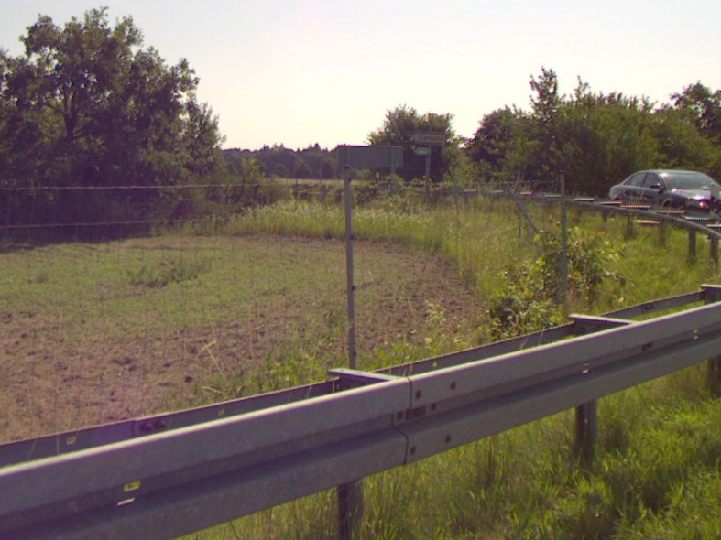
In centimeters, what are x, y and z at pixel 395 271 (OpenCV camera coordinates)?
(67, 1, 2008)

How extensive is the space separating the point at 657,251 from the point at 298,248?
10.1 metres

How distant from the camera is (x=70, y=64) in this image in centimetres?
2757

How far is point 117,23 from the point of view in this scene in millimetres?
28899

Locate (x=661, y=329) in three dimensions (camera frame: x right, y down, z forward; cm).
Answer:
(322, 58, 1122)

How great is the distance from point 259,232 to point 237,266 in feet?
30.2

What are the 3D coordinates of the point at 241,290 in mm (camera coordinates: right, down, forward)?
(-2131, 385, 16435)

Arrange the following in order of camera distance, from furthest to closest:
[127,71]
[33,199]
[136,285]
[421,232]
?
[127,71] → [33,199] → [421,232] → [136,285]

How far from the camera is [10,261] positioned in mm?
20825

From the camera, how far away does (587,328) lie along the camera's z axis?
1034 cm

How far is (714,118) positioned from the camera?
65.3 m

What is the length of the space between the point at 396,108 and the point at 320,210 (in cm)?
3791

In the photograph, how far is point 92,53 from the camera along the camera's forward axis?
2753cm

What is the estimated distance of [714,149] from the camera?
193 ft

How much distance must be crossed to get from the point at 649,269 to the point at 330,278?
578 cm

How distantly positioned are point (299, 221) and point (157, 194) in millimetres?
6490

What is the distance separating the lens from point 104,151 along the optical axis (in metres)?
30.8

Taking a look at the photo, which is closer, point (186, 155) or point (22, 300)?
point (22, 300)

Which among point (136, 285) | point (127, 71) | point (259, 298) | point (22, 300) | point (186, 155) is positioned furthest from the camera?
point (186, 155)

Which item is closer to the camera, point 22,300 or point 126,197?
point 22,300

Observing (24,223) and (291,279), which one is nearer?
(291,279)

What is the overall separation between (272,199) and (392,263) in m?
14.1

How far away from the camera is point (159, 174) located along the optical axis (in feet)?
98.7
